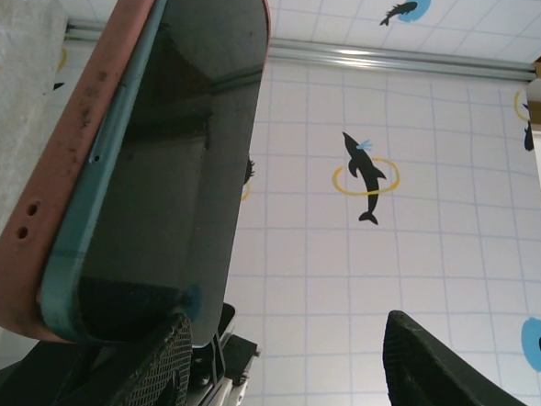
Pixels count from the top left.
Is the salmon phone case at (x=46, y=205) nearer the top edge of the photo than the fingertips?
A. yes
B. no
A.

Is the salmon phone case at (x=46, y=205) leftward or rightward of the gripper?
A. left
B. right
A.

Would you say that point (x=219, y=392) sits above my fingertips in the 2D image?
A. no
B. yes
A.

